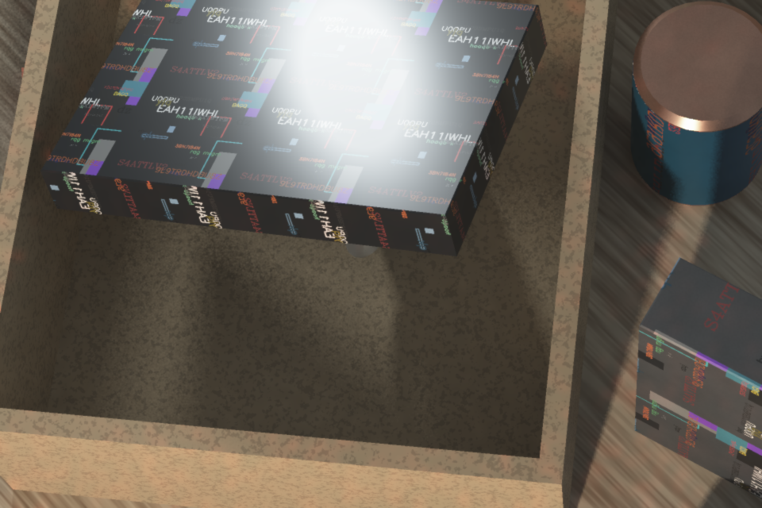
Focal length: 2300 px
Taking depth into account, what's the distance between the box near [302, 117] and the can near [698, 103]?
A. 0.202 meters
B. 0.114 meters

A

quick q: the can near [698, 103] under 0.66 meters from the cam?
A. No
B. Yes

A

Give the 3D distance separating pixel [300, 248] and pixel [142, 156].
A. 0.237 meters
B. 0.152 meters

B

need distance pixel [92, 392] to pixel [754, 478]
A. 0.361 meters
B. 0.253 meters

A

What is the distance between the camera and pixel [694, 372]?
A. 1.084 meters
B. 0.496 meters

A

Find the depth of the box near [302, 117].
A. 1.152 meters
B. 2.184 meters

A

